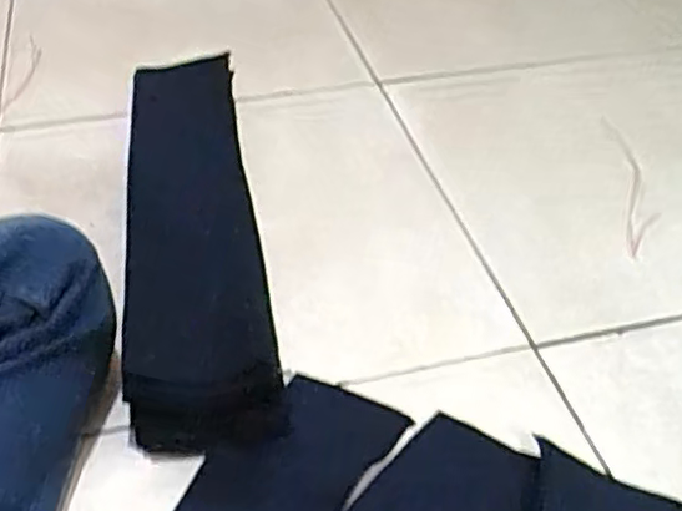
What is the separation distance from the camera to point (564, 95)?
0.854 metres

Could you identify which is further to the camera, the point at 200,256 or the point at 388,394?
the point at 200,256

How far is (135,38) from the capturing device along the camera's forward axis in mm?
1218

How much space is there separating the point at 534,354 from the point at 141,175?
0.361 m

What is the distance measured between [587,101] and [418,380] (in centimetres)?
43.6

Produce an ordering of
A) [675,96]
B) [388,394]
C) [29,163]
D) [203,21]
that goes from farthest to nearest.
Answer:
1. [203,21]
2. [675,96]
3. [29,163]
4. [388,394]

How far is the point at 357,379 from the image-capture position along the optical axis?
0.548m

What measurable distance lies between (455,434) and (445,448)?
13mm

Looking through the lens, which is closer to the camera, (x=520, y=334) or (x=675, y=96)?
(x=520, y=334)

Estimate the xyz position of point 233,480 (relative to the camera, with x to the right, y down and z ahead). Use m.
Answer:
(-0.067, 0.140, 0.494)

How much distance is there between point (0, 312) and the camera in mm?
440

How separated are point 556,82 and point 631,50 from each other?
5.10 inches

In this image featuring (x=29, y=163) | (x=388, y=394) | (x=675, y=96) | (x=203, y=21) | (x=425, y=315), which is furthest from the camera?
(x=203, y=21)

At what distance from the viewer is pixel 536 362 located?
561 mm

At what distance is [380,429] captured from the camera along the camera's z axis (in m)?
0.515

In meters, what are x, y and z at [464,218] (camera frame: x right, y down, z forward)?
(0.112, -0.033, 0.717)

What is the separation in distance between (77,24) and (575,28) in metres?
0.757

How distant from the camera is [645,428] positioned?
0.516 m

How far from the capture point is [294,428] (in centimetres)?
51.7

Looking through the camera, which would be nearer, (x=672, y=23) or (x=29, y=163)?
(x=29, y=163)

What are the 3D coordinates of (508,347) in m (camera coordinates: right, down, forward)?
(0.121, 0.066, 0.575)

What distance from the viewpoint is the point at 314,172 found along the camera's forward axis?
737 mm

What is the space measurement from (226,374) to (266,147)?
28.5 cm
